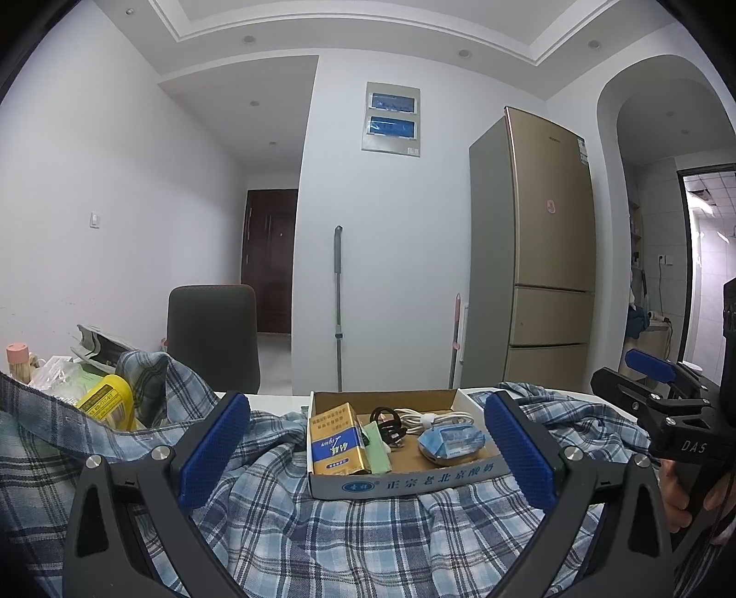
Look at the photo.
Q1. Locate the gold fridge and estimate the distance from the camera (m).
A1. [543, 258], 1.01 m

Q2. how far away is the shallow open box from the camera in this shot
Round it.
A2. 0.24 m

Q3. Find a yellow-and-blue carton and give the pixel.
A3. [336, 439]

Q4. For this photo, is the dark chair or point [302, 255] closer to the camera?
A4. the dark chair

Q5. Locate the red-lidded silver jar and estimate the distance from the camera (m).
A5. No red-lidded silver jar in view, so I can't say.

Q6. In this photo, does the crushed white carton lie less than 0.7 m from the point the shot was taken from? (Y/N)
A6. No crushed white carton in view, so I can't say.

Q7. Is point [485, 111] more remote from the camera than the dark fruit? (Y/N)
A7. I'd need a view that shows the dark fruit, and this one doesn't.

